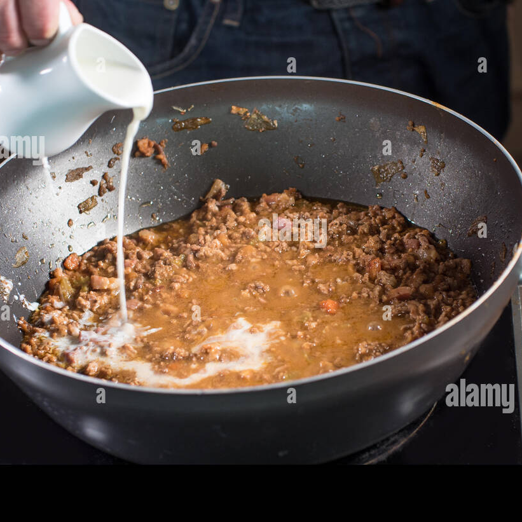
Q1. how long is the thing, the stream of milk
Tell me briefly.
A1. My estimate is 12.6 cm.

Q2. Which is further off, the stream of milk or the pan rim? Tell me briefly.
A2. The stream of milk is deeper.

